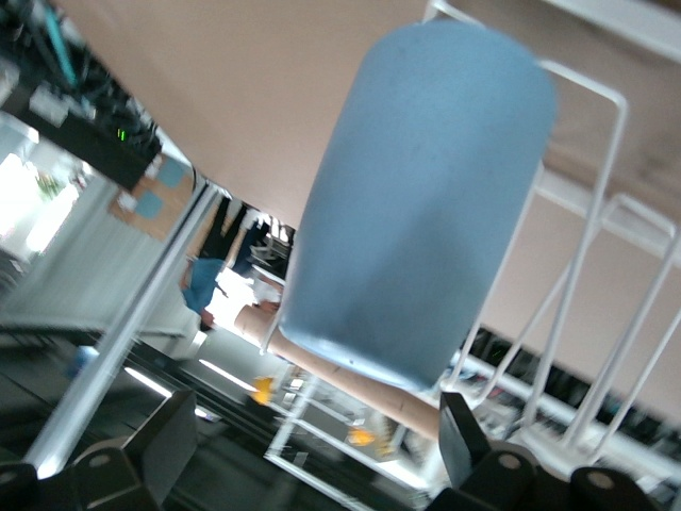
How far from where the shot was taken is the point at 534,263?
421mm

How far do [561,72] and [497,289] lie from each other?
0.418 m

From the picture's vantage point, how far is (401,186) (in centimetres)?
12.0

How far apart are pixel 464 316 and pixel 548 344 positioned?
105 mm

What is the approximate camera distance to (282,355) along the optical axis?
18.5 centimetres

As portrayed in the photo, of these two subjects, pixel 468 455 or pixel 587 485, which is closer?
pixel 587 485

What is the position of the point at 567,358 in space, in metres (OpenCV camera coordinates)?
(0.399, 0.175, 0.729)

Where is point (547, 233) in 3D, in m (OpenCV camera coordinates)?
(0.173, -0.022, 0.349)

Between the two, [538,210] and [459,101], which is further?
[538,210]

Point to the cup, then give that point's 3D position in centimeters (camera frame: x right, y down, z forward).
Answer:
[415,202], at (2.1, -1.7, 11.9)

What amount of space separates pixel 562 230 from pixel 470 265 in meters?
0.250

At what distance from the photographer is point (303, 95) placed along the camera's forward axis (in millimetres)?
342

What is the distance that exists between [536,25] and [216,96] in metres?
0.347

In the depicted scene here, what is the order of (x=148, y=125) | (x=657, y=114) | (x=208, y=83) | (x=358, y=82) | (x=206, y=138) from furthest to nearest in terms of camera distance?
1. (x=148, y=125)
2. (x=206, y=138)
3. (x=208, y=83)
4. (x=657, y=114)
5. (x=358, y=82)

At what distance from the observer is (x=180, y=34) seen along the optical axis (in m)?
0.353

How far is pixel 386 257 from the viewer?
4.68 inches

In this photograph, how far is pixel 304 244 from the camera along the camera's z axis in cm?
13.6

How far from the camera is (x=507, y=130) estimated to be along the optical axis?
124 mm
